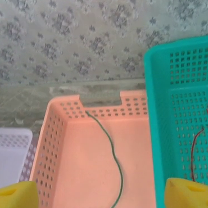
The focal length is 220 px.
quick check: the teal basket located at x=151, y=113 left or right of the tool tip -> right
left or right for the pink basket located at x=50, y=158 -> left
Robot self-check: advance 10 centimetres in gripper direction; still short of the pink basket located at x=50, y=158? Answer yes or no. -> Yes.
